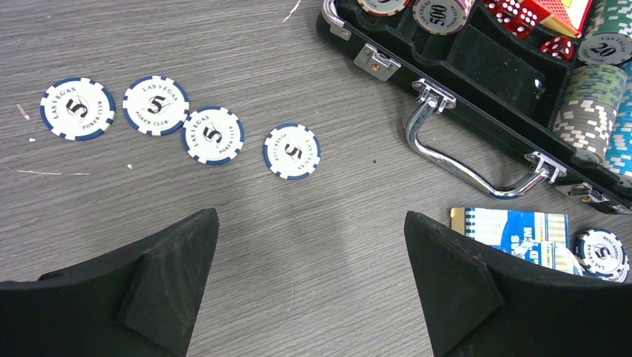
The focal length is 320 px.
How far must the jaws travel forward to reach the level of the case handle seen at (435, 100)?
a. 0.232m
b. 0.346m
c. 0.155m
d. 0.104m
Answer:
d
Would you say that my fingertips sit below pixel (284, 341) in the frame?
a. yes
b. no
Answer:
b
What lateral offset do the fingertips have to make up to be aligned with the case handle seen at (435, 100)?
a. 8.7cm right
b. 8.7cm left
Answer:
a
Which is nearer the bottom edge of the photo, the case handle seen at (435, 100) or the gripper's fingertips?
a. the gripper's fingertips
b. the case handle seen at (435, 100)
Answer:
a
